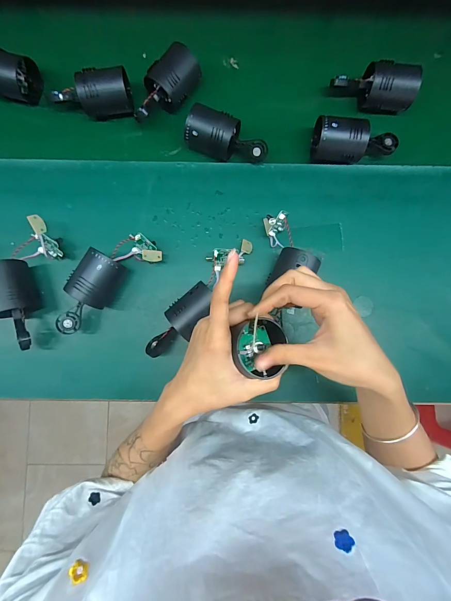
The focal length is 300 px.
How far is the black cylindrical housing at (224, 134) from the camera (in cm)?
41.1
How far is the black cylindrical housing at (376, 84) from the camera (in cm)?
42.9
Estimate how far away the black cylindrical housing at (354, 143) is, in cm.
41.4
